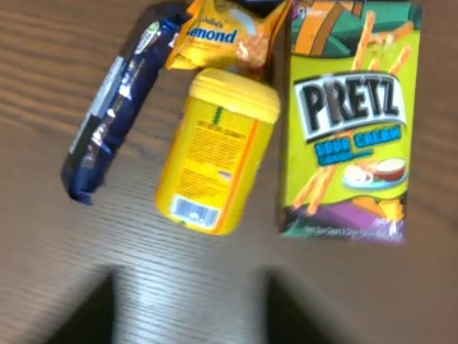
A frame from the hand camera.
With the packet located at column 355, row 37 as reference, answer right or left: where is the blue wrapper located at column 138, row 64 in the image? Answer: Left
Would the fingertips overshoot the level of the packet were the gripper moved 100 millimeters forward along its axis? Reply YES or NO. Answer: NO
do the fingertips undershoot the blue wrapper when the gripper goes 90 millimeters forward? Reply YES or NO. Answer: YES
